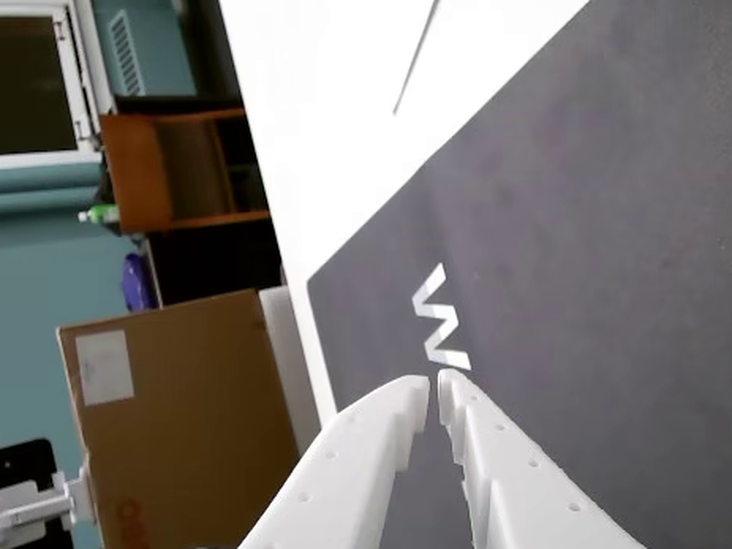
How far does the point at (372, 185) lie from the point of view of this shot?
Approximately 30.7 cm.
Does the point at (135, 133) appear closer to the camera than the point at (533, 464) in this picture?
no
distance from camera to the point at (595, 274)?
About 16.2 cm from the camera.
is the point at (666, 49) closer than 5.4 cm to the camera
no
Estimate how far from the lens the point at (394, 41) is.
About 25.9 cm from the camera.
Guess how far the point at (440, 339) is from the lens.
The depth is 25.6 cm.
